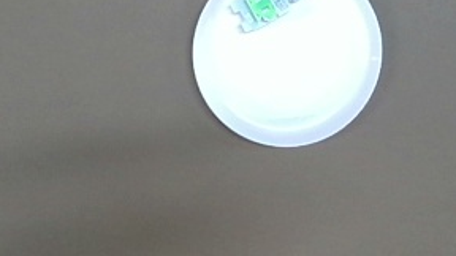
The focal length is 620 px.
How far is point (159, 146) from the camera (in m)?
0.63
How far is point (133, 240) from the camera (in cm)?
64.6
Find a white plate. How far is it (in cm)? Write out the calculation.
Position in the image: (288, 60)
Edges: (192, 52), (382, 52)
Span in the image = 382 - 192 = 190 px
Real span ~ 18.6 cm
Depth = focal length * real span / span in the image = 620 * 18.6 / 190 = 60.7 cm
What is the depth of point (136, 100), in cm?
62.1
